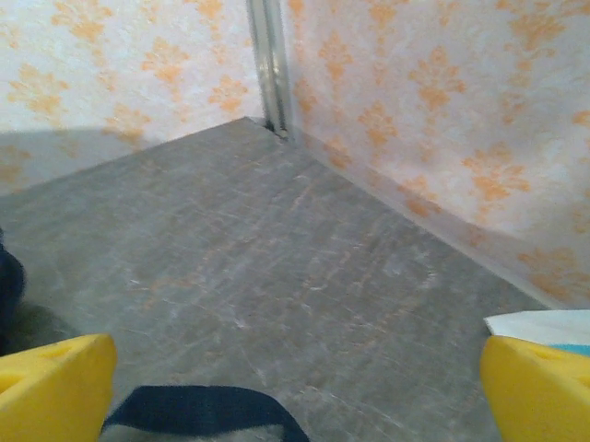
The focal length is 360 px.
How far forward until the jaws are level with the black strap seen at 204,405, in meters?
0.060 meters from the fingertips.
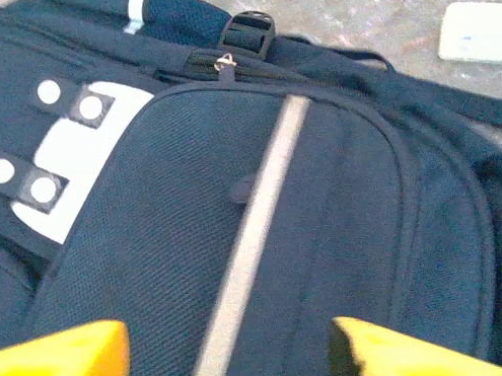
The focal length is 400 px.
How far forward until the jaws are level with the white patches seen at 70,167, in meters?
0.160 meters from the fingertips.
